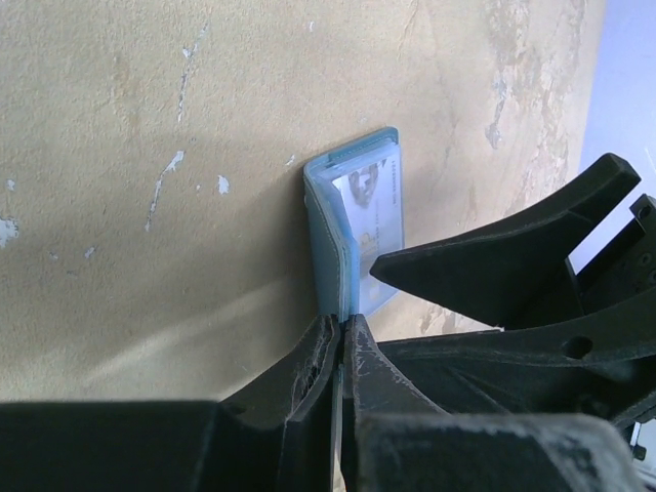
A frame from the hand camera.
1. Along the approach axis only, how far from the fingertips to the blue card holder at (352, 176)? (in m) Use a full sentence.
Along where the gripper points, the separation between its tips and the blue card holder at (352, 176) is 0.088 m.
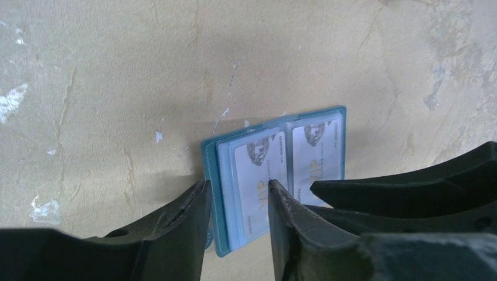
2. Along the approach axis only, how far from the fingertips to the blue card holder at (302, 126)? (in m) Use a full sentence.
Along where the gripper points, the separation between its tips and the blue card holder at (302, 126) is 0.082 m.
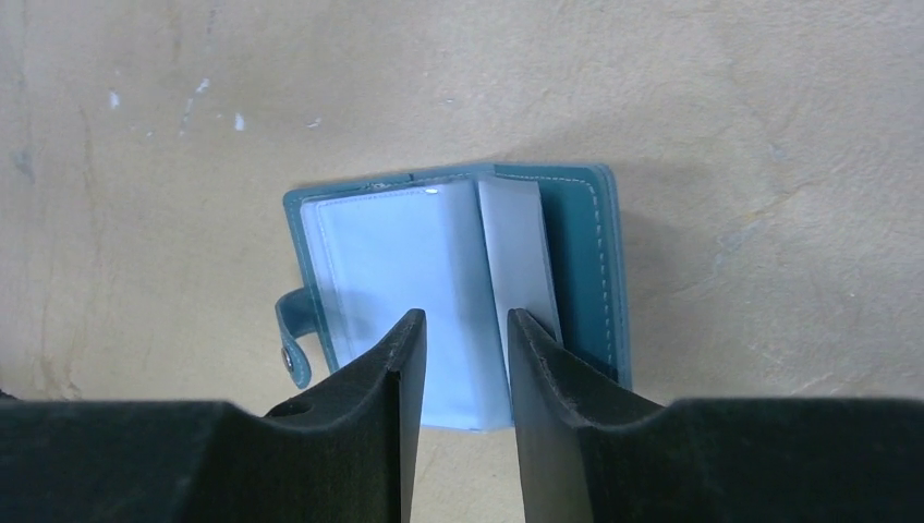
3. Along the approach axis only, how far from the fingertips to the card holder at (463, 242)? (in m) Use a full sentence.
Along where the gripper points, the separation between its tips and the card holder at (463, 242) is 0.015 m.
